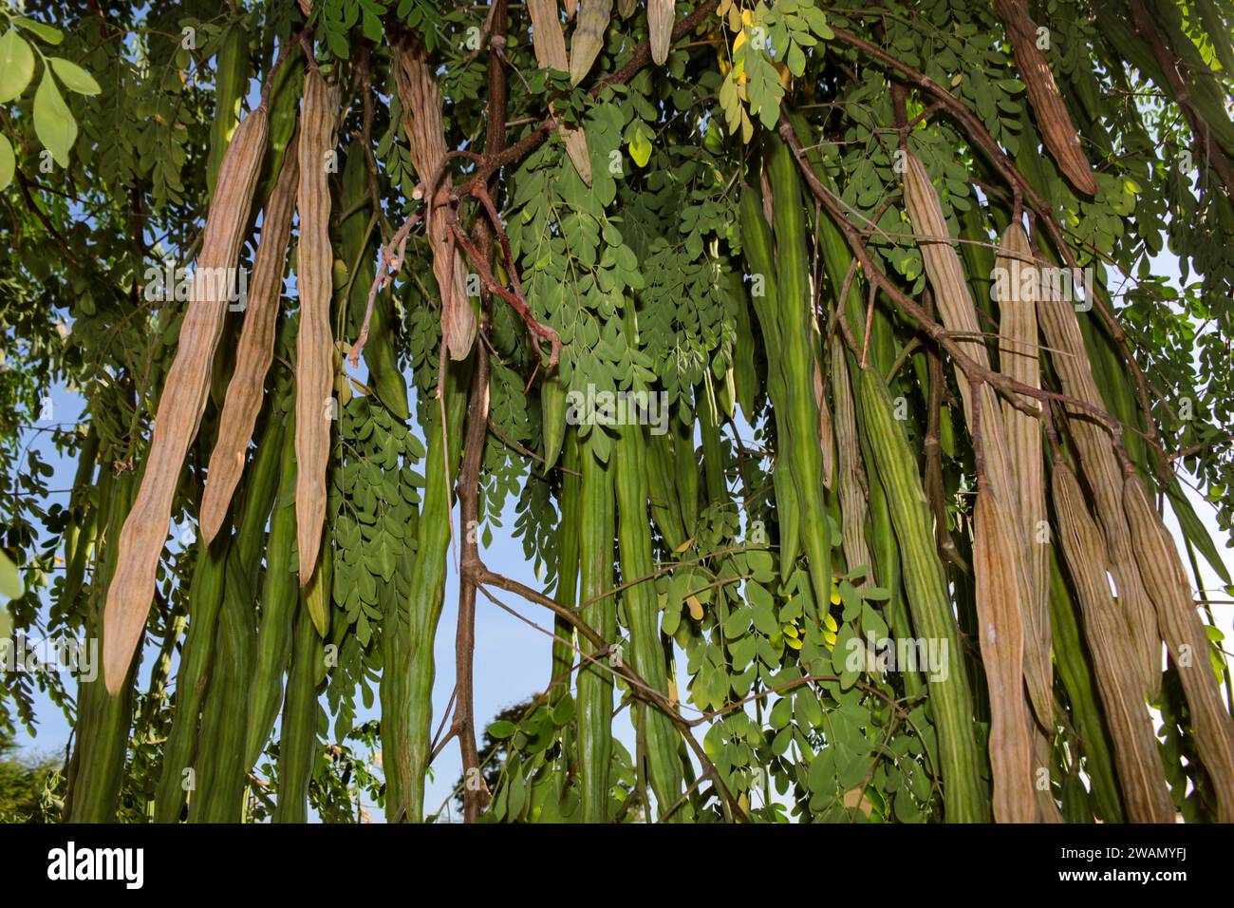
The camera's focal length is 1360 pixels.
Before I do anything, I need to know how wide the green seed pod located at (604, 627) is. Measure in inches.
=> The green seed pod located at (604, 627): about 0.9 inches.
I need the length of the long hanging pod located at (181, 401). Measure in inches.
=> Looks like 14.6 inches.
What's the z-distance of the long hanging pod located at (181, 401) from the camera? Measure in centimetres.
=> It's 83.9 centimetres away.
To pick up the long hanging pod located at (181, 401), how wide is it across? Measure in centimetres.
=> Best guess: 2.5 centimetres.
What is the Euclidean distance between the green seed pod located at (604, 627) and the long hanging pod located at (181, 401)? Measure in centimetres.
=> They're about 30.4 centimetres apart.
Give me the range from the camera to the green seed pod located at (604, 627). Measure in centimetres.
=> 90.2 centimetres or so.
